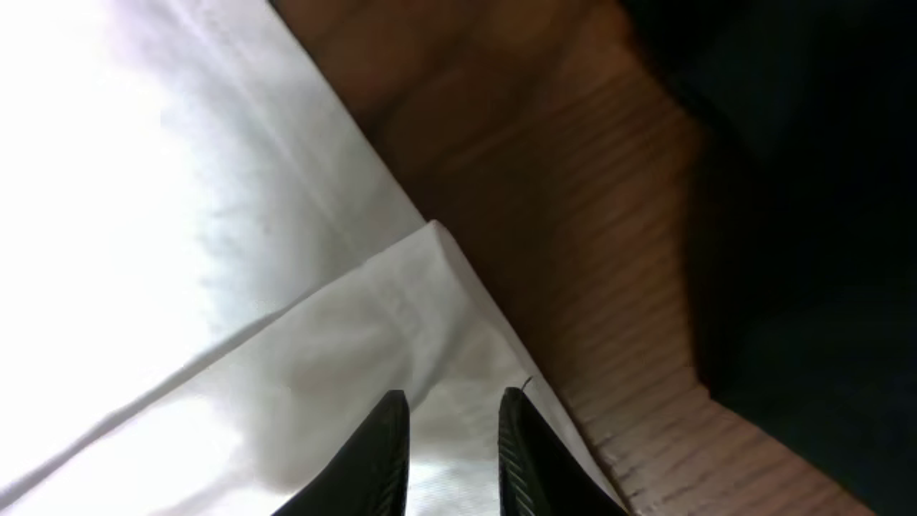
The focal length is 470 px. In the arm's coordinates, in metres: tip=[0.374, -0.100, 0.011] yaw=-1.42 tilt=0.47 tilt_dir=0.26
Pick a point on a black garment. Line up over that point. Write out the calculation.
Black garment: pixel (791, 70)
Going straight down, the gripper lands at: (458, 399)
Error right in the picture: about 0.065 m
Error up in the picture: about 0.071 m
Picture right, in the arm's axes = (cos(yaw), sin(yaw)) = (cos(-1.42), sin(-1.42)) = (0.150, -0.989)
Picture up, in the arm's axes = (-sin(yaw), cos(yaw)) = (0.989, 0.150)
Move = error right * picture right + error up * picture up = 0.065 * (0.150, -0.989) + 0.071 * (0.989, 0.150) = (0.080, -0.054) m
Target = tip + move = (0.374, -0.100) + (0.080, -0.054) = (0.454, -0.154) m
Distance to move = sqrt(0.080^2 + (-0.054)^2) = 0.097 m
Lined up before moving (within 0.02 m)? 0.097 >= 0.02, so no
